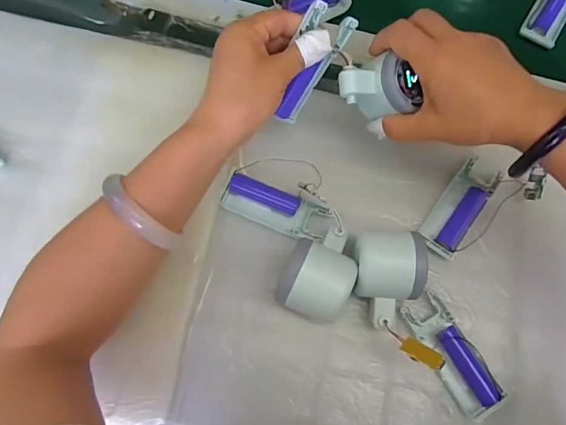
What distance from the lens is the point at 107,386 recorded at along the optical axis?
336 millimetres

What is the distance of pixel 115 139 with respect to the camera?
0.40 metres

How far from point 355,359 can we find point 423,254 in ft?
0.36

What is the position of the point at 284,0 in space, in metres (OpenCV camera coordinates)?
(0.001, -0.226, 0.441)

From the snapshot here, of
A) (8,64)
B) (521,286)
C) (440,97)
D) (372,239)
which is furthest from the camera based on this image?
(8,64)

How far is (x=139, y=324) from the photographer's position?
356mm

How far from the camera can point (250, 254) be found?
1.248 ft

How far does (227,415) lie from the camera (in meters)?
0.34

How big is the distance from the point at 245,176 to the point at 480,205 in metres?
0.22

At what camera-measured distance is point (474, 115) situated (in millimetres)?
292

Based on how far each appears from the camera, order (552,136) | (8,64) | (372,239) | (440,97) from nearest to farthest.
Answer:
(552,136)
(440,97)
(372,239)
(8,64)

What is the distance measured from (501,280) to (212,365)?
0.27 metres

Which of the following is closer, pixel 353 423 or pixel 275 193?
pixel 353 423

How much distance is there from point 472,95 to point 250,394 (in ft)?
0.95

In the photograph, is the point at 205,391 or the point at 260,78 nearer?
the point at 260,78

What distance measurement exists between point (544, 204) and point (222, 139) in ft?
0.99

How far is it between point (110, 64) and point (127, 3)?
0.10m

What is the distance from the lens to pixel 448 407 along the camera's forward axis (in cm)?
34.9

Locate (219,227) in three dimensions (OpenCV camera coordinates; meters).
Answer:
(-0.059, 0.014, 0.386)

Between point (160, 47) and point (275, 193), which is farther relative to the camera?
point (160, 47)

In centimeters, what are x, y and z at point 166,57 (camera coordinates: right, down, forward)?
(-12.2, -16.2, 43.5)

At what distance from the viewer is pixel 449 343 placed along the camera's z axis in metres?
0.34

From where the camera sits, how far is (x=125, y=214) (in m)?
0.29
